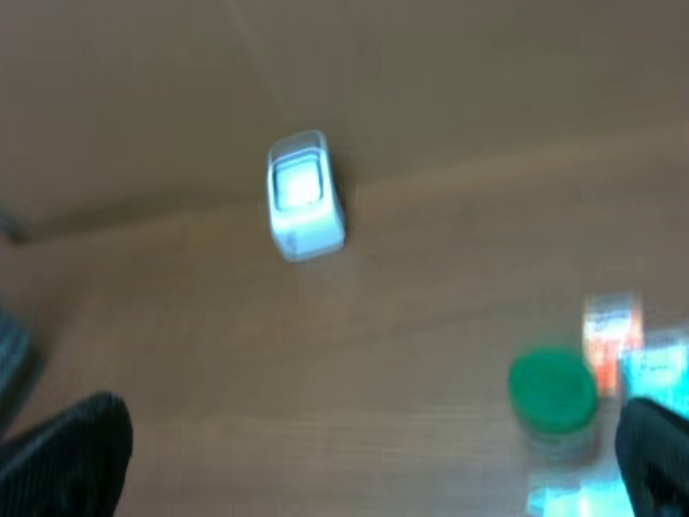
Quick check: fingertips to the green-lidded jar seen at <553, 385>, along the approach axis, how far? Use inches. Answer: 8.9 inches
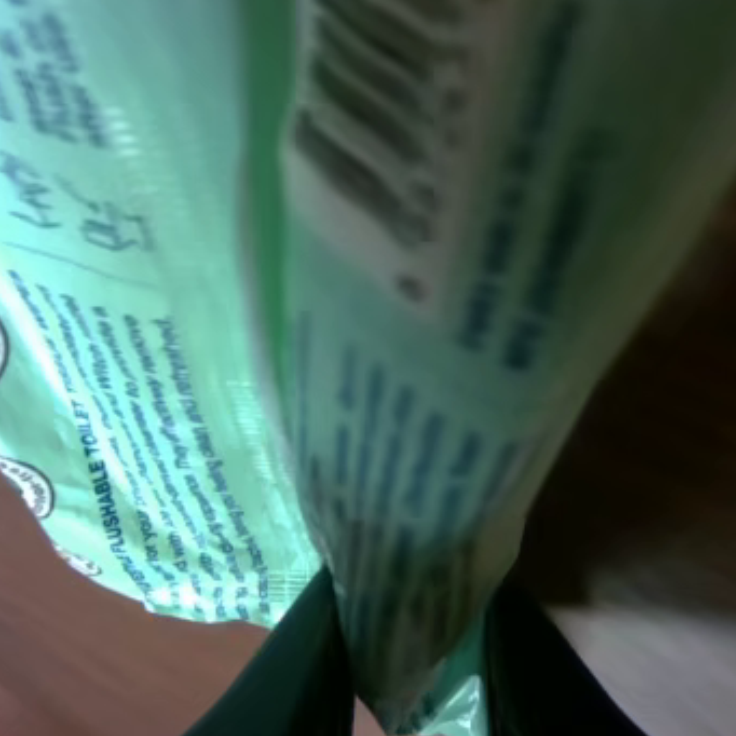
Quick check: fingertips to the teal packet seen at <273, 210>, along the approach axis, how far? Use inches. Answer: 0.9 inches
